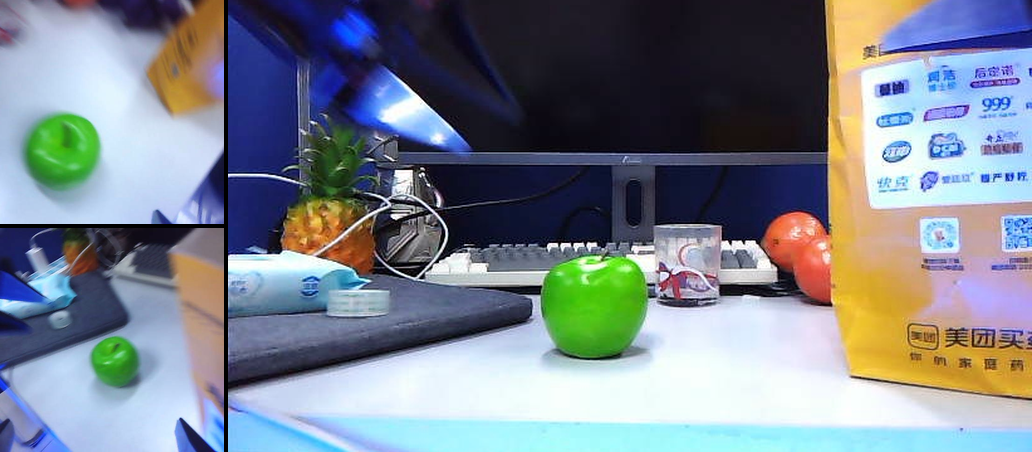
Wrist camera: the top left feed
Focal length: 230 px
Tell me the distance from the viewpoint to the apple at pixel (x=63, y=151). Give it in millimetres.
212 millimetres.

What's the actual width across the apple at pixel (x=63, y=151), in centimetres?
7.6 centimetres.

